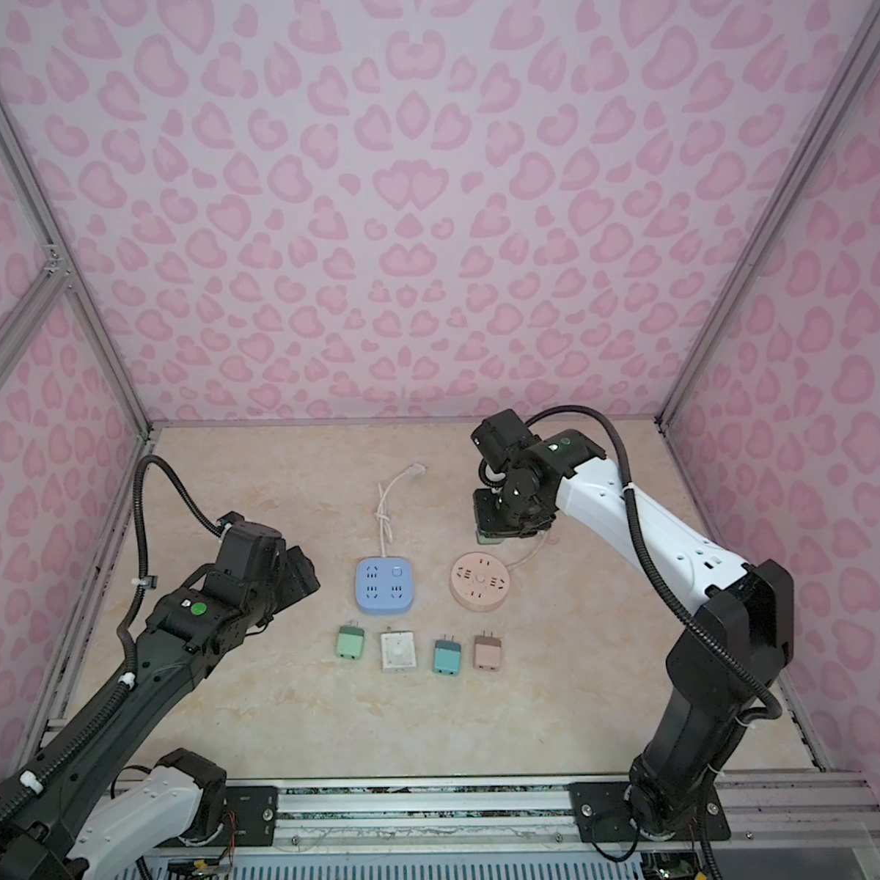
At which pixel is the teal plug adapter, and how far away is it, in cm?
(446, 658), 87.2 cm
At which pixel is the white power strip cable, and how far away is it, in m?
(416, 468), 1.115 m
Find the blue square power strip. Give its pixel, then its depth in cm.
(386, 586), 93.9 cm
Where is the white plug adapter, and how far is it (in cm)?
(400, 652), 87.1 cm
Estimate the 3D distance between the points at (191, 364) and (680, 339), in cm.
100.2
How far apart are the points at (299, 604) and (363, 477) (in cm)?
44.7
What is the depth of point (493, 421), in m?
0.688
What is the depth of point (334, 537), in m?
1.044
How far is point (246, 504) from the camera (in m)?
1.092
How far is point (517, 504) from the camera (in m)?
0.711
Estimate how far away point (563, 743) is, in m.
0.813
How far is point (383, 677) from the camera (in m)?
0.870
